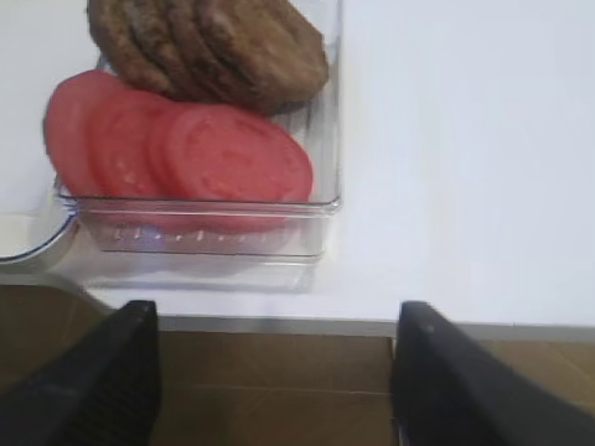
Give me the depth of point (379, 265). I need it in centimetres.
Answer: 31.1 centimetres
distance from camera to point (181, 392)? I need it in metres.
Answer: 1.094 metres
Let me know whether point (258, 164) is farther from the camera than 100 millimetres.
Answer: yes
